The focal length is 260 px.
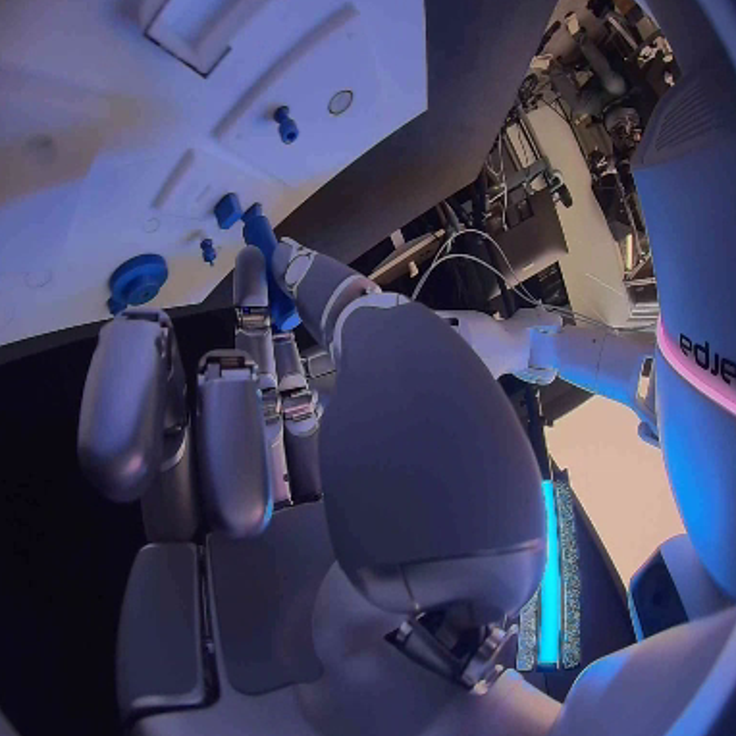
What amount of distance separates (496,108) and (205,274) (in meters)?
0.469

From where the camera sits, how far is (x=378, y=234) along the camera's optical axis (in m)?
0.629

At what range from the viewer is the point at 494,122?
0.329 m

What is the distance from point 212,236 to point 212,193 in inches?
2.57

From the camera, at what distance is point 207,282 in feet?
1.036

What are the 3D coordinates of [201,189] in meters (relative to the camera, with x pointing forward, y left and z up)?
(0.157, 0.130, 0.113)

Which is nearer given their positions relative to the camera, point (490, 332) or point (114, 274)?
point (114, 274)

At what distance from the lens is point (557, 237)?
1227mm

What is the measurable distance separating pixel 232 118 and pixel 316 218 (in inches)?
9.69

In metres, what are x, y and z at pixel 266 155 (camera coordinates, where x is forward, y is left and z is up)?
(0.170, 0.079, 0.138)

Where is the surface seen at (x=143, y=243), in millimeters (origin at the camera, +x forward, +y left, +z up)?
(161, 195, 86)

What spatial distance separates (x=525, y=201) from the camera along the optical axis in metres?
1.231

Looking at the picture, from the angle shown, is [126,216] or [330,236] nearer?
[126,216]

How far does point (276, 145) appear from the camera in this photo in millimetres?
167

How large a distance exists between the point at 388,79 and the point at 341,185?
0.502 feet

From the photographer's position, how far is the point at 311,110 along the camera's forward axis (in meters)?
0.153

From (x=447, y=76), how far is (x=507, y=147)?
1623 mm

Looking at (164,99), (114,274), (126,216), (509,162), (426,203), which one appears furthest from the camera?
(509,162)

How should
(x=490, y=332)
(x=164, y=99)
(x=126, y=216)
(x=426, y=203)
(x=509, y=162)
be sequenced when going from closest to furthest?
1. (x=164, y=99)
2. (x=126, y=216)
3. (x=490, y=332)
4. (x=426, y=203)
5. (x=509, y=162)

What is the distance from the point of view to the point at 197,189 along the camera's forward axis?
0.505ft

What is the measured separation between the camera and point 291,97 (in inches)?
5.17

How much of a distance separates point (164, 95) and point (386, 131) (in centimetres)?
22.6

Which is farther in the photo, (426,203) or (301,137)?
(426,203)
